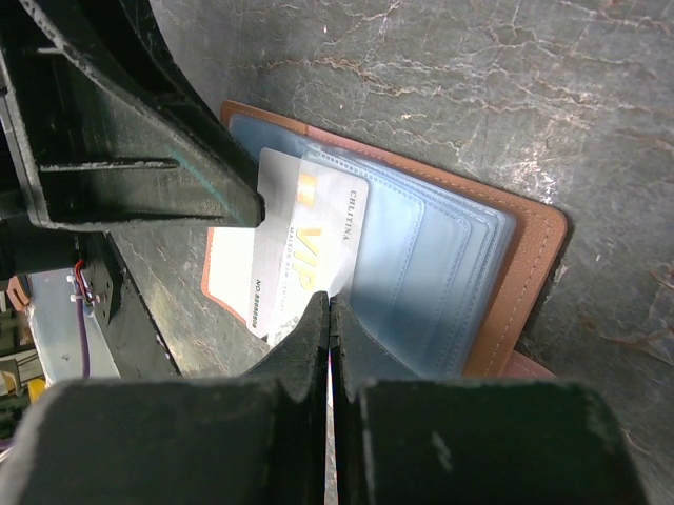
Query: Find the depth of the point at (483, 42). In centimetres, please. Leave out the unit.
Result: 11.1
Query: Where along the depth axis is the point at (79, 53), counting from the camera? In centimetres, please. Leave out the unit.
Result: 13.3
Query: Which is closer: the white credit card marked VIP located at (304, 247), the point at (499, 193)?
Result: point at (499, 193)
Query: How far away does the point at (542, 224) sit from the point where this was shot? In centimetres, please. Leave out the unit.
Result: 10.5
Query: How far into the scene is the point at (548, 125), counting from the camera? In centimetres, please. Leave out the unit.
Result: 10.3
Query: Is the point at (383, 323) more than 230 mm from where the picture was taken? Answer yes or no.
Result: No.
